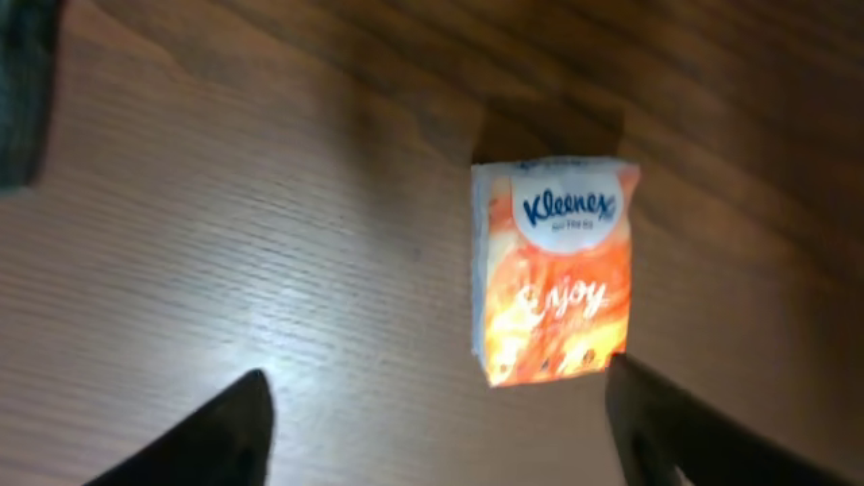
**Question:** How far should you strafe to line up with the orange tissue pack at (554, 270) in m? Positive means right.
**Answer:** 0.039

**Question:** I need the approach-axis distance from the fingertips to the orange tissue pack at (554, 270). I need it in m.
**Answer:** 0.049

**Question:** How far is the orange tissue pack at (554, 270) displaced vertically from the end effector's aim, in the end effector frame in m? Positive means up.
**Answer:** 0.006

